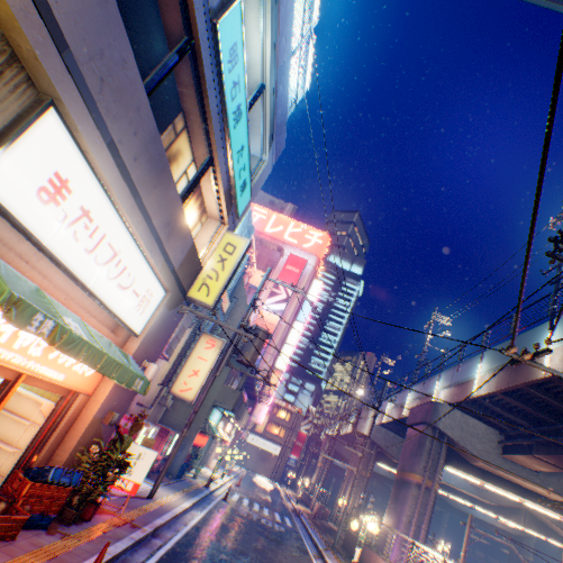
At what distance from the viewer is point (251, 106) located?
32.9 feet

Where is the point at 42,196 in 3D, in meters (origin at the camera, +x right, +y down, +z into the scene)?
(-3.08, -1.08, 4.97)

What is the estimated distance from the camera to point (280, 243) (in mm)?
50846

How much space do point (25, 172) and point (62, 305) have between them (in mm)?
2156

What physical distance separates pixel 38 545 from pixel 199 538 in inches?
244

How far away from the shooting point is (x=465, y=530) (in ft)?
42.2

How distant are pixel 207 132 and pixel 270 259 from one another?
41303 mm

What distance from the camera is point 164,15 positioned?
6.59m

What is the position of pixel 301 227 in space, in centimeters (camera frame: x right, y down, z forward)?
(308, -752, 5195)

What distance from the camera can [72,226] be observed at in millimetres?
5653

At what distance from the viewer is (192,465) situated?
2310cm

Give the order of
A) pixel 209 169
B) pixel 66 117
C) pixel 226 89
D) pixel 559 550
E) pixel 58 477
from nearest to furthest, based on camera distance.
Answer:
pixel 66 117, pixel 58 477, pixel 226 89, pixel 209 169, pixel 559 550

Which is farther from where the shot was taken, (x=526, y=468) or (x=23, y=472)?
(x=526, y=468)

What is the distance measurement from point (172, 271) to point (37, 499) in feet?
17.1

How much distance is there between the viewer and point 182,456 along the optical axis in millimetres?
19313

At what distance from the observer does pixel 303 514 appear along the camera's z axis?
91.3ft

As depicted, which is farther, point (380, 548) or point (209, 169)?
point (380, 548)

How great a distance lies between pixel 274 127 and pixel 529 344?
529 inches

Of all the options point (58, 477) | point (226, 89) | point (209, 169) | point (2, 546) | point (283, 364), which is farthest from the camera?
point (283, 364)

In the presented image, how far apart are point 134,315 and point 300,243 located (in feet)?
142

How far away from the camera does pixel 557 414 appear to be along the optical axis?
15262 millimetres

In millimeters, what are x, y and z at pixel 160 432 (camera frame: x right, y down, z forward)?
(-5940, 7493, 17703)
